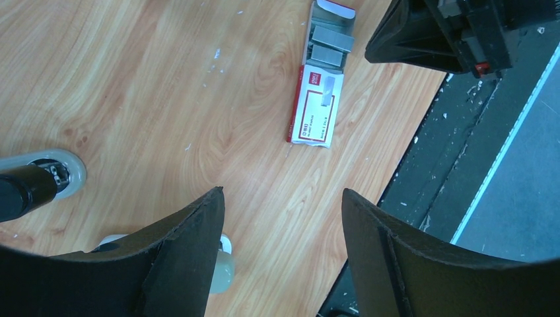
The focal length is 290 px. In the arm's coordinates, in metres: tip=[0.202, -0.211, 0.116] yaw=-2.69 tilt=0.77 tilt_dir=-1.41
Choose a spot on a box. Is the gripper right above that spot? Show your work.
Box: at (329, 39)
Spot straight below the gripper: (249, 160)
Error right in the picture ~ 0.067 m
Error up in the picture ~ 0.104 m
Picture right, in the arm's axes = (cos(yaw), sin(yaw)) = (cos(-2.69), sin(-2.69)) = (-0.900, -0.436)
Picture up, in the arm's axes = (-sin(yaw), cos(yaw)) = (0.436, -0.900)
Move = error right * picture right + error up * picture up = 0.067 * (-0.900, -0.436) + 0.104 * (0.436, -0.900) = (-0.015, -0.123) m
New position = tip + move = (0.202, -0.211) + (-0.015, -0.123) = (0.187, -0.334) m
Distance to move = sqrt((-0.015)**2 + (-0.123)**2) = 0.124 m
Lined up (within 0.02 m)? 0.124 >= 0.02, so no
